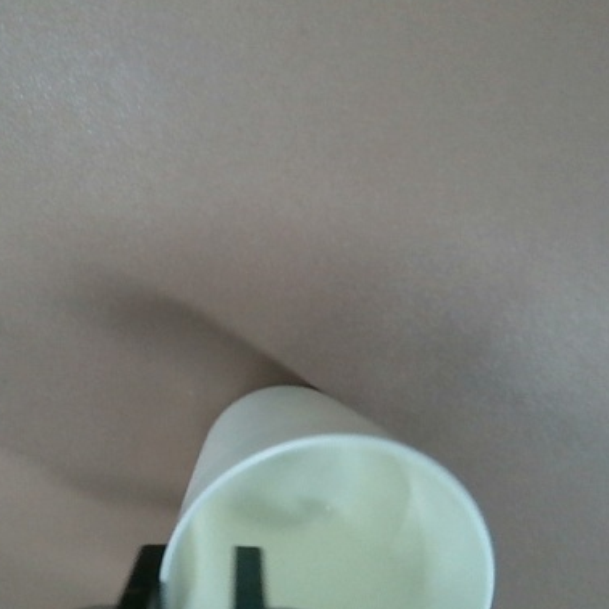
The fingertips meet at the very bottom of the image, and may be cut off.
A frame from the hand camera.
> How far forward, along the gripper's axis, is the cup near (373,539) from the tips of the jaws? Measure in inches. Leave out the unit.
1.4
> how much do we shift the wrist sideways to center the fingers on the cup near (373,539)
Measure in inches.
right 2.1
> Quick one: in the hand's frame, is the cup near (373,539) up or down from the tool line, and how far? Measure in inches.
up 0.2
